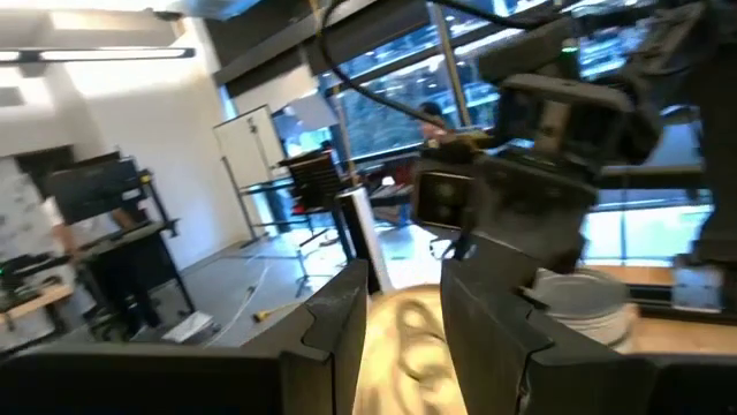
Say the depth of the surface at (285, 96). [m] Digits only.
4.08

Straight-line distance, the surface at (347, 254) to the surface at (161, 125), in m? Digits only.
2.80

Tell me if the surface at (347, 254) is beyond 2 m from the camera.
Yes

